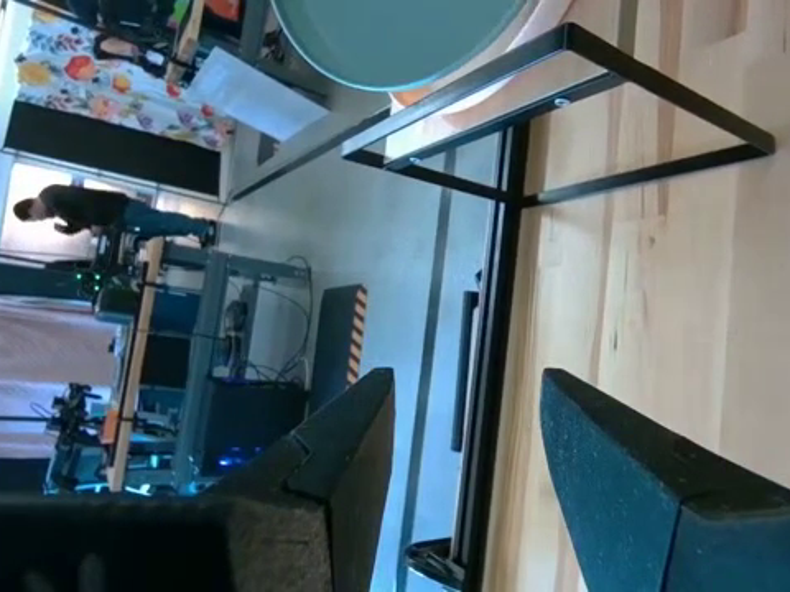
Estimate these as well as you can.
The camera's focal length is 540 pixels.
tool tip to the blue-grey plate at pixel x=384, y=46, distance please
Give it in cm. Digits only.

25.2

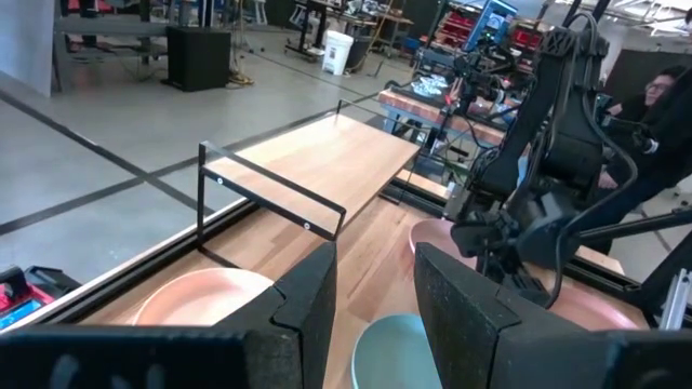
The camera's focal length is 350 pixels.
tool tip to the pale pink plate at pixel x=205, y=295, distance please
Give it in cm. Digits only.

41.4

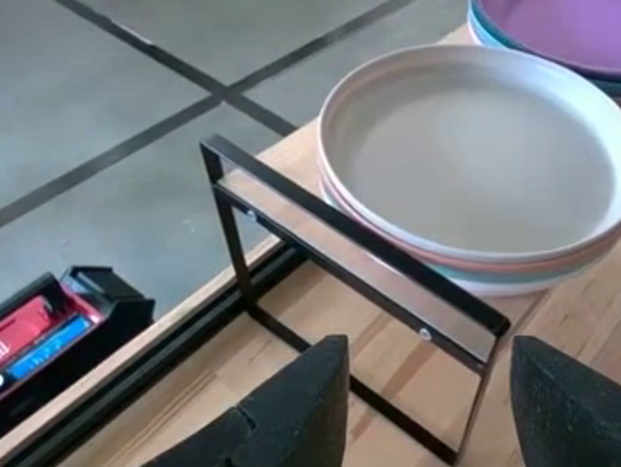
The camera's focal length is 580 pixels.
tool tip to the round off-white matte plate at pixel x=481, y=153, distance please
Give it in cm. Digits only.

27.1

